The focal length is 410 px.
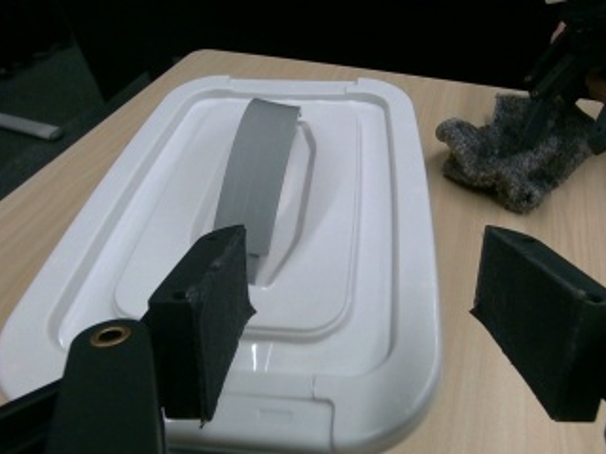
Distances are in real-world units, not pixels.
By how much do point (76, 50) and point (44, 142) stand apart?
924mm

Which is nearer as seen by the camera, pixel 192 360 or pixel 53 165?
pixel 192 360

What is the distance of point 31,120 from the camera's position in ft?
6.079

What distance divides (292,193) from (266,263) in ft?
0.153

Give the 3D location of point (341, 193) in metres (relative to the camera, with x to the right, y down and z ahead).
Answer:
(0.020, -0.017, 0.208)

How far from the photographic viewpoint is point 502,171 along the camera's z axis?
1.146 ft

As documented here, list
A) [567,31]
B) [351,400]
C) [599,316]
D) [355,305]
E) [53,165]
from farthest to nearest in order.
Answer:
[53,165]
[567,31]
[355,305]
[351,400]
[599,316]

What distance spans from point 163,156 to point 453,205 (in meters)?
0.265

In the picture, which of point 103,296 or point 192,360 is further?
point 103,296

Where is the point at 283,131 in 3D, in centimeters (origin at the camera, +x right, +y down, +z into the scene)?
(-0.9, -4.2, 18.3)

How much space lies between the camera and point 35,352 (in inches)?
6.09

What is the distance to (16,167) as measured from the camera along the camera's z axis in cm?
160.8

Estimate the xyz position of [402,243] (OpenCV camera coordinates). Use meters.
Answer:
(0.044, 0.007, 0.181)

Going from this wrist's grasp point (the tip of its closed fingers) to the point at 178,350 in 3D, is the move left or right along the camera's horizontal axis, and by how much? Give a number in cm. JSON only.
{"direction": "left", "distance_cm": 3.8}

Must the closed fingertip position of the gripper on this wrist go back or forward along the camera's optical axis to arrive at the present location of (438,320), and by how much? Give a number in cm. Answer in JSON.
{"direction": "forward", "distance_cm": 4.3}

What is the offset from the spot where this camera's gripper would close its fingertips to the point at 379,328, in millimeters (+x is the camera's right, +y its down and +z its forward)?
(14, 38, 50)

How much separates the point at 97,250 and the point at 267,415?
0.371 ft

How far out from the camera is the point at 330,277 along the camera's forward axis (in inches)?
6.76

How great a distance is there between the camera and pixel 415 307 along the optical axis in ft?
0.518

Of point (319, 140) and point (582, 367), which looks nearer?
point (582, 367)

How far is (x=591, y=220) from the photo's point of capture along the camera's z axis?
36.0 centimetres

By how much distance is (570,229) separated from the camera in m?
0.355

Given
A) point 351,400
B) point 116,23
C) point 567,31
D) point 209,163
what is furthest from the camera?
point 116,23

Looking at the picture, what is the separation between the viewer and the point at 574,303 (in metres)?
0.066

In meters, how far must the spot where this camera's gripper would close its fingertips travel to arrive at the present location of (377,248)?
0.080

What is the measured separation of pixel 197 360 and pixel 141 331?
1.1cm

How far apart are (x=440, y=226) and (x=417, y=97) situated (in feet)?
0.757
